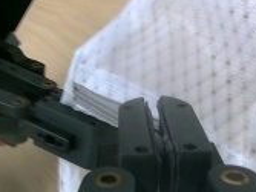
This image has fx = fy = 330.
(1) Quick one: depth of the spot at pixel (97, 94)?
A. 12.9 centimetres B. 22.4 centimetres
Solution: A
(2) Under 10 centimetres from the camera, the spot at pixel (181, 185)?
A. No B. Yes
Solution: B
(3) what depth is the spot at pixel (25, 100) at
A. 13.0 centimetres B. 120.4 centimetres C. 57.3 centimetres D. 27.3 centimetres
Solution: A
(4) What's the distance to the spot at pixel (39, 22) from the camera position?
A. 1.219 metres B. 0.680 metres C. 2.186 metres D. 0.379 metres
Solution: D
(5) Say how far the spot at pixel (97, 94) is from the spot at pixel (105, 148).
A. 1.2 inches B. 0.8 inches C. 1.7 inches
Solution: B
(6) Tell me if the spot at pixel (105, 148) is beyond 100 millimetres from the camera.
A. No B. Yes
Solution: B
